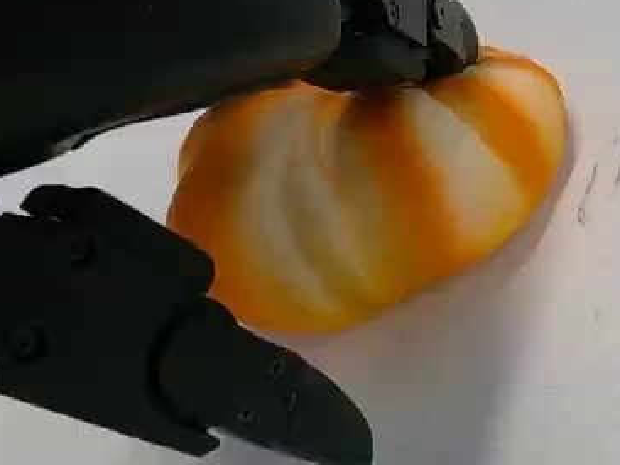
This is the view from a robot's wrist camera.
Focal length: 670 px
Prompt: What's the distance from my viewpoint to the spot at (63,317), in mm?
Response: It's 88 mm away.

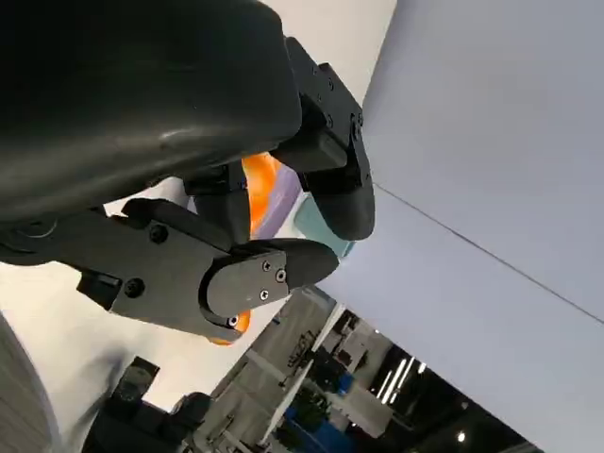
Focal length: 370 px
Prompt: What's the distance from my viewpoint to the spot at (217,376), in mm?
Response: It's 717 mm away.

